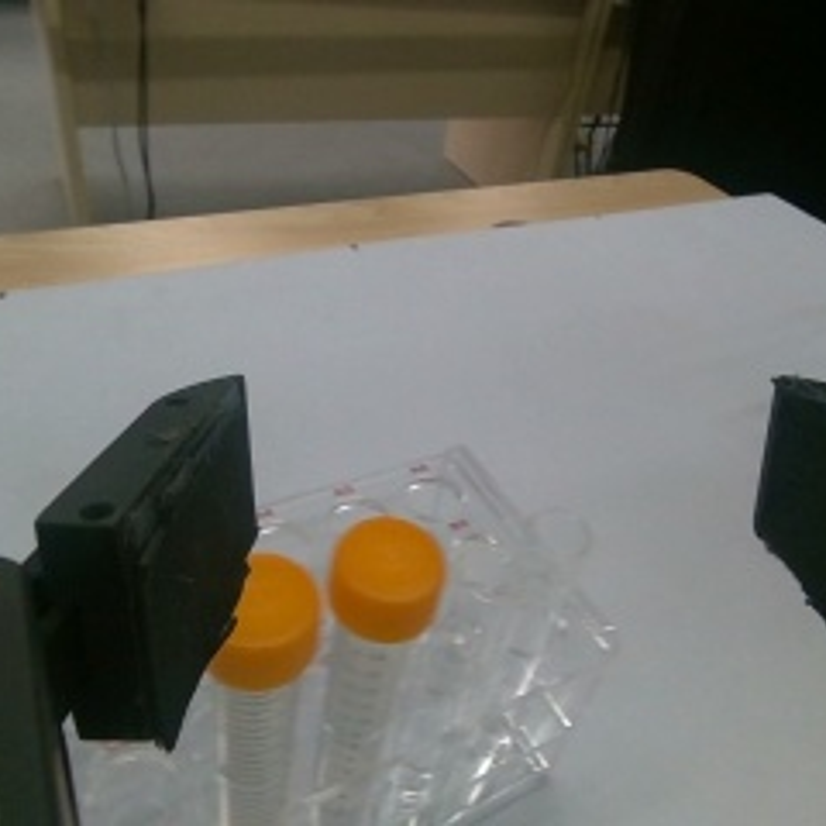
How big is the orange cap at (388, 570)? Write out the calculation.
Actual size ≈ 2.2 cm
Endpoints: (368, 639), (403, 520)
Size in the image = sqrt((403 - 368)^2 + (639 - 520)^2) = 124 px
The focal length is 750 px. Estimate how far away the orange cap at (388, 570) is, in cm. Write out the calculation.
Distance = focal length * actual size / size in the image = 750 * 2.2 / 124 = 13.3 cm
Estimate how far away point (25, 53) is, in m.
2.682
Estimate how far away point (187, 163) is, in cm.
206.7
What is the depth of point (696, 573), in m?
0.305
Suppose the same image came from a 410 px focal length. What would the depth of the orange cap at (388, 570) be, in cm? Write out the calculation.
Distance = focal length * actual size / size in the image = 410 * 2.2 / 124 = 7.3 cm
